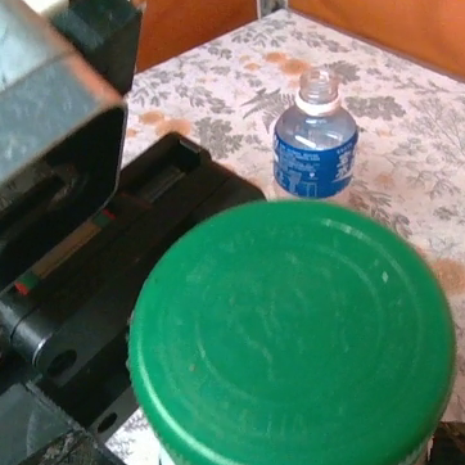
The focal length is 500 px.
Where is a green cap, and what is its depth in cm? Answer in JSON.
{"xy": [290, 357], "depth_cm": 5.4}
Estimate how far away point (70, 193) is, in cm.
8.3
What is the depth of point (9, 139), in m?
0.061
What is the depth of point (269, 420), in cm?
5.1
